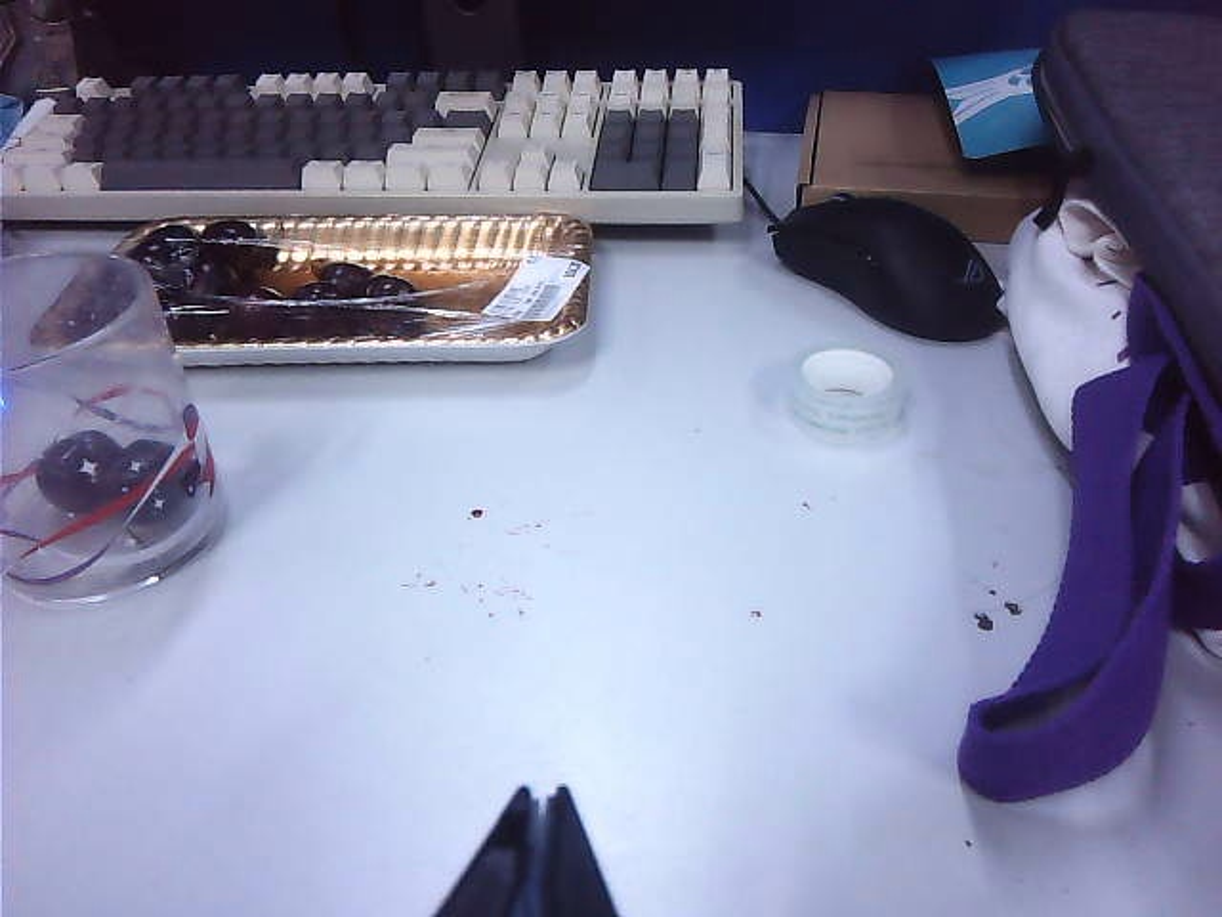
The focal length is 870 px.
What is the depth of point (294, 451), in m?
0.346
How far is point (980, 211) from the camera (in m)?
0.463
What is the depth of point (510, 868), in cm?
8.1
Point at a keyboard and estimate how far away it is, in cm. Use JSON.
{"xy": [638, 144], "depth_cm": 50.3}
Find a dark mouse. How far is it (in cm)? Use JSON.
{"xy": [884, 253], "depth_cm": 40.7}
